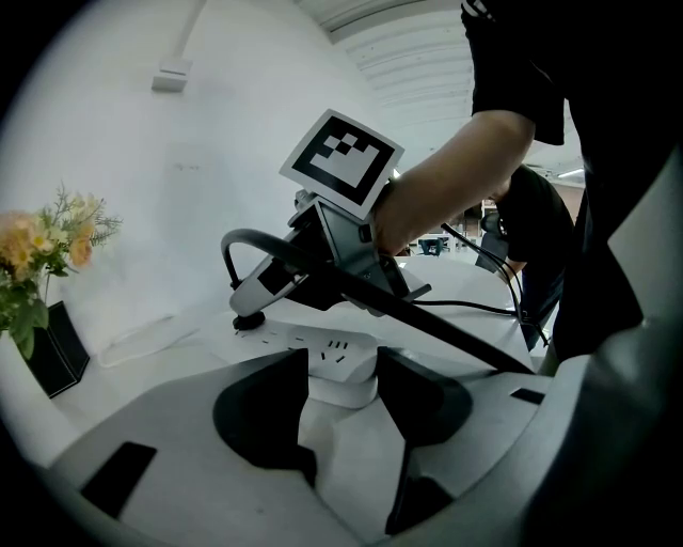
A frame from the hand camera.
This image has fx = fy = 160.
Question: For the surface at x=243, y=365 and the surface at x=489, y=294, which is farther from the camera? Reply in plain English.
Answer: Between the surface at x=243, y=365 and the surface at x=489, y=294, the one lying at greater depth is the surface at x=489, y=294.

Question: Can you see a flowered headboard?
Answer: no

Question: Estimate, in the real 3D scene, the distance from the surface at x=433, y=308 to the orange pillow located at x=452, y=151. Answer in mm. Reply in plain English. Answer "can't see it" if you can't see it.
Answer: can't see it

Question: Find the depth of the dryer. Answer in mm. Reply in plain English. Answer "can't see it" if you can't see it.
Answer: can't see it

